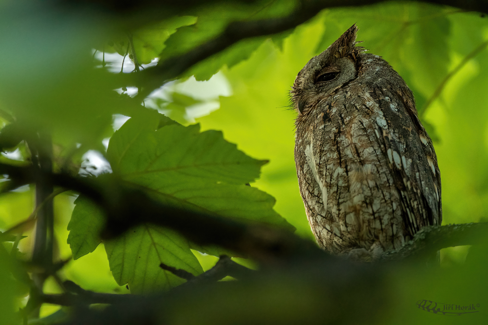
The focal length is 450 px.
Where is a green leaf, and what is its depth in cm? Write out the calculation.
Pixel: (173, 185)
Edge pixels: (76, 257), (234, 146)
Span in pixels = sqrt((234 - 76)^2 + (257 - 146)^2) = 193 px
True span ≈ 13.0 cm
Distance = focal length * true span / span in pixels = 450 * 13.0 / 193 = 30.3 cm
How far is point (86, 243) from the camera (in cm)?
30.7
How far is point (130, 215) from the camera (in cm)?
27.0
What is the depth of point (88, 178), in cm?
26.2
